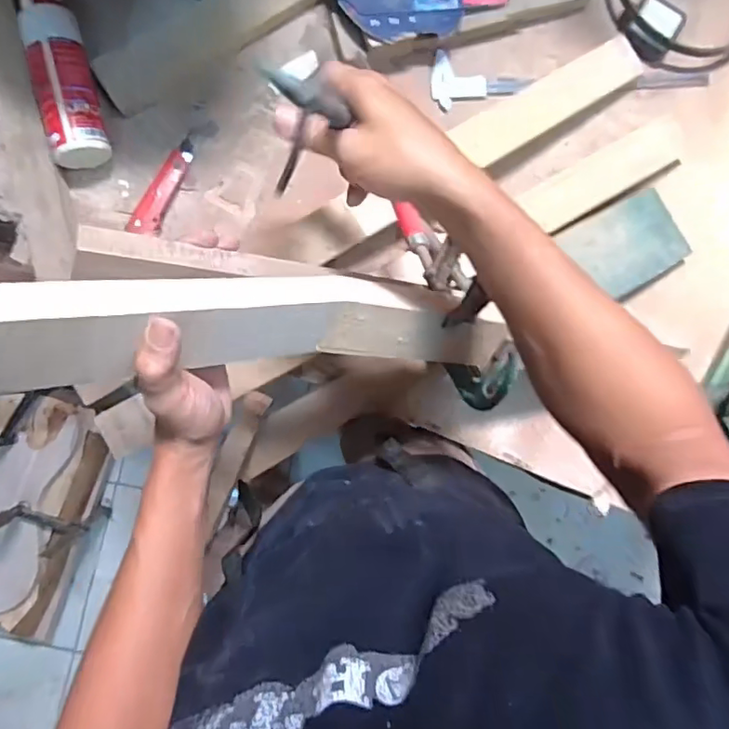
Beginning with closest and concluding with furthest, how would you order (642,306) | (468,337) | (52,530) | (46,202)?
(468,337) < (46,202) < (642,306) < (52,530)

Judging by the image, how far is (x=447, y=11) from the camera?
2.203 ft

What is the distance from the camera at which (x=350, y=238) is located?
652 millimetres

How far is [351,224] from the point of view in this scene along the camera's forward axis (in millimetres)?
648

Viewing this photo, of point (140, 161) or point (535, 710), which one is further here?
point (140, 161)

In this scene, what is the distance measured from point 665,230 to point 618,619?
62.8cm

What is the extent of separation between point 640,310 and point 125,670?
2.273 feet

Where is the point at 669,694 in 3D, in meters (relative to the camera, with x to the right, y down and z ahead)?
(0.104, 0.112, 0.208)

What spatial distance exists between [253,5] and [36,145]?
1.042 feet

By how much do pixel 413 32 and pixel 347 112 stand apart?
0.392 m

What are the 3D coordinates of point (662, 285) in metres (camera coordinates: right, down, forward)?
(0.391, -0.107, 0.745)

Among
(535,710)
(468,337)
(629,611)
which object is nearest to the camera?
(535,710)

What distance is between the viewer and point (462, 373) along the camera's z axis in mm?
594

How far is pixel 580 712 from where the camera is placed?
0.204m

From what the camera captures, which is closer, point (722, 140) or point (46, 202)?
point (46, 202)

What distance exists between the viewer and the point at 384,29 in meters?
0.652

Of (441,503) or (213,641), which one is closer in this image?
(213,641)

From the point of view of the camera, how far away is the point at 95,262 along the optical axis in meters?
0.345

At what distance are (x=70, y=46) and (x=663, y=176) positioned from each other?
0.759 meters

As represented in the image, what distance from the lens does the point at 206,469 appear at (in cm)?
40.1

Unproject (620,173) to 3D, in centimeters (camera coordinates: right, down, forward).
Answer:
(32.1, -24.3, 69.7)

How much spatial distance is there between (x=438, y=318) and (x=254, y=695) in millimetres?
305

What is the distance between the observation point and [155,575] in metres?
0.380
